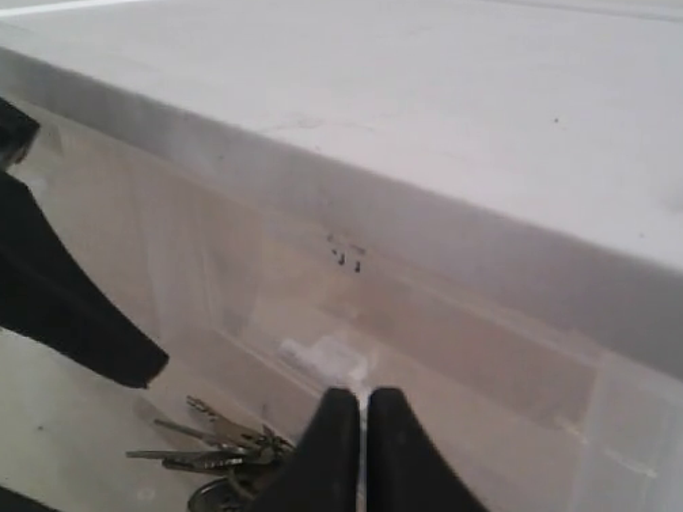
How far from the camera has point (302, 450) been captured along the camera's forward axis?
0.304 feet

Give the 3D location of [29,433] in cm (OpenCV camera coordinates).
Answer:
(-17.5, 10.0, 38.8)

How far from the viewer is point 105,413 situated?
40.3cm

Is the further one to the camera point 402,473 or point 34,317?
point 34,317

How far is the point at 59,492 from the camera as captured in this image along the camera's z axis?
34.9 cm

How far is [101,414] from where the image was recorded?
402mm

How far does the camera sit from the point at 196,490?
347 mm

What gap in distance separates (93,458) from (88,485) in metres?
0.02

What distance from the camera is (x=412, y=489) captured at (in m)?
0.08

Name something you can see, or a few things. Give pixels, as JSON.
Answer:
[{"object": "keys", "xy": [215, 454]}]

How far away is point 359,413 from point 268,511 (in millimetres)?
31

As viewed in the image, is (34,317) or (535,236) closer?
(535,236)

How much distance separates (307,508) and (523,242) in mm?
63

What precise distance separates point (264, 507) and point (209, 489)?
28.1 centimetres

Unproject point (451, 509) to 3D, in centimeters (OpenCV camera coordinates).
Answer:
(1.3, 2.9, 7.8)

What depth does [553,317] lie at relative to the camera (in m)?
0.12

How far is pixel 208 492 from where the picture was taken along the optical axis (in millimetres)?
338
